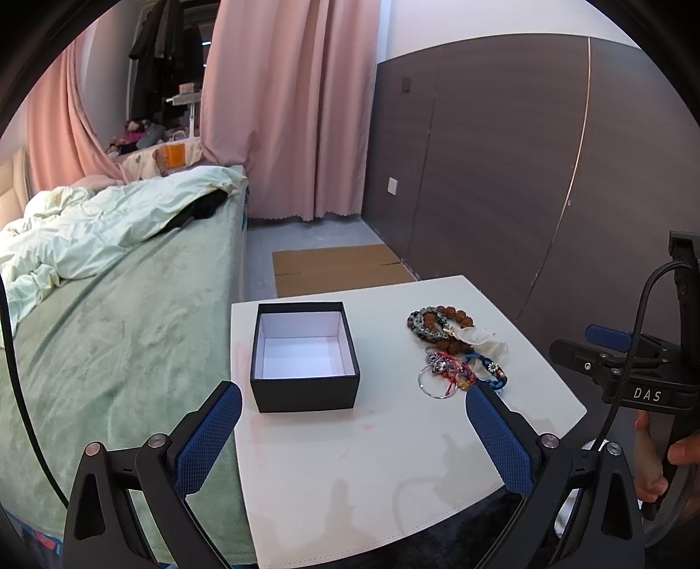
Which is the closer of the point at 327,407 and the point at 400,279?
the point at 327,407

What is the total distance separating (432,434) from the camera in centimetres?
25.6

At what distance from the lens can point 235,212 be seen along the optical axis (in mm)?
782

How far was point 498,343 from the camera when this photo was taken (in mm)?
327

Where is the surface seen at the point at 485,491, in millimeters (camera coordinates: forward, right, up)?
(198, 134, -188)

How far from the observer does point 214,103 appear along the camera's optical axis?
0.984 metres

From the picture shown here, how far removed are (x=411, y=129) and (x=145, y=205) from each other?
3.983 feet

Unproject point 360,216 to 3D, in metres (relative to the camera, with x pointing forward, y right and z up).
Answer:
(1.914, 0.058, 0.644)

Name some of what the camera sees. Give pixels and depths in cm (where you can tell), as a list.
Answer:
- green bed (109,315)
- box (304,357): 32.7 cm

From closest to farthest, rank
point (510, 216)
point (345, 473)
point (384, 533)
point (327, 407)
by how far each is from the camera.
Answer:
point (384, 533) < point (345, 473) < point (327, 407) < point (510, 216)

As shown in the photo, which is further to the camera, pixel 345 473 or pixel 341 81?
pixel 341 81

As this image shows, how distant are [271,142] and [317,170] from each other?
13.81 inches

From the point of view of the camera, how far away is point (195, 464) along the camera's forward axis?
0.063m

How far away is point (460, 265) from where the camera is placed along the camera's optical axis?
101.3cm

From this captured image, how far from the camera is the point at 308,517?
0.584ft

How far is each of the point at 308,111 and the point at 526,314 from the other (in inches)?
59.10

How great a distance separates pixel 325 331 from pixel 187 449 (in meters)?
0.289

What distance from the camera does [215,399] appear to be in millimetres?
85
